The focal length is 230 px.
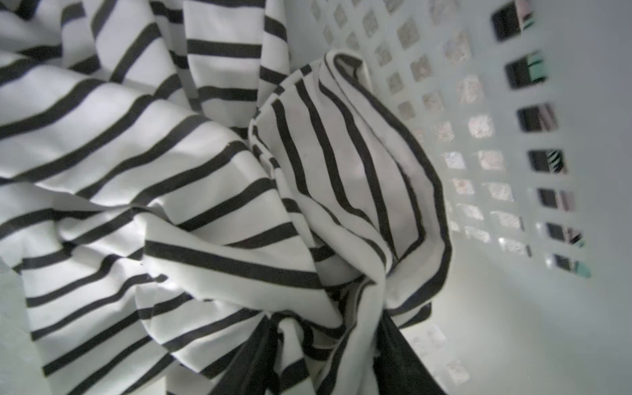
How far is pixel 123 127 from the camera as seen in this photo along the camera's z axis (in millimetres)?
93

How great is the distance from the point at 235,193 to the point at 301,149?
0.037 m

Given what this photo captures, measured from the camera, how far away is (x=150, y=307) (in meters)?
0.119

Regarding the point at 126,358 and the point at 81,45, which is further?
the point at 126,358

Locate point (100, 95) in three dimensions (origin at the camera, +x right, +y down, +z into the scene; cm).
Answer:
(-8.3, -3.7, 9.1)

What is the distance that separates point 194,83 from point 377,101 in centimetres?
8.5

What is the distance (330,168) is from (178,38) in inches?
3.53

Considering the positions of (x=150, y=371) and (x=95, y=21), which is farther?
(x=150, y=371)

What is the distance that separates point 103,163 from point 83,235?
4.5cm

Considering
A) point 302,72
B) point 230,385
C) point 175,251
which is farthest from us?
point 302,72

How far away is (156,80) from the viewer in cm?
10.0

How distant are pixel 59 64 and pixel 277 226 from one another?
0.116m

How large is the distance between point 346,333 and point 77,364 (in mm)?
145

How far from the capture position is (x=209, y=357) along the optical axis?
0.335 ft

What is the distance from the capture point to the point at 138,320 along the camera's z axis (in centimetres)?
13.0

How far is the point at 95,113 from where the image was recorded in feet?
0.300

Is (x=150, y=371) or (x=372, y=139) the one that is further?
(x=150, y=371)

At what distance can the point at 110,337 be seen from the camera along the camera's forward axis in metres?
0.126

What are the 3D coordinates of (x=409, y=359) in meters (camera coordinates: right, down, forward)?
(0.025, 0.041, 0.060)

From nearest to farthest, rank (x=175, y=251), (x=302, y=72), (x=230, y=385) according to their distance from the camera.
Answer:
(x=230, y=385) < (x=175, y=251) < (x=302, y=72)

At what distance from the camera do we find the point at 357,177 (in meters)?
0.106

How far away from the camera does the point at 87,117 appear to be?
0.301ft

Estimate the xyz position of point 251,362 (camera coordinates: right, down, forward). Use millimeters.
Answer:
(-19, 46, 69)
